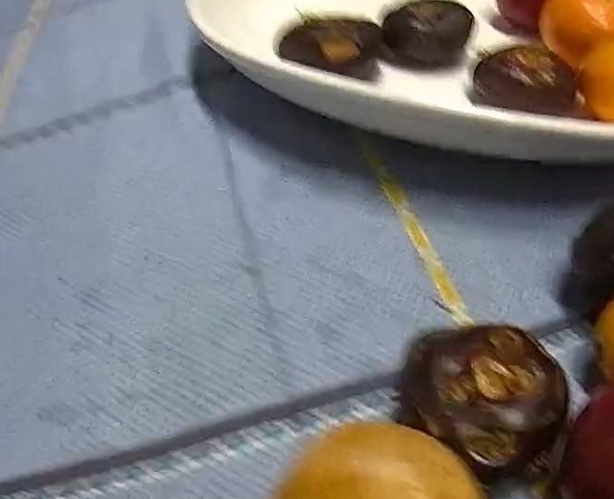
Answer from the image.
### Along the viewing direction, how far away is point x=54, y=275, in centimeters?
17.8 cm

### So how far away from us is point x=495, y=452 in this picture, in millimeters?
110 mm

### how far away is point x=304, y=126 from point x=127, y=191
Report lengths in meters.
0.070 m

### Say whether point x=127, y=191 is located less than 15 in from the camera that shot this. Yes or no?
yes

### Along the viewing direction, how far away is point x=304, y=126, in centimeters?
21.8 cm

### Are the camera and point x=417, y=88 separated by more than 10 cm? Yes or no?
yes

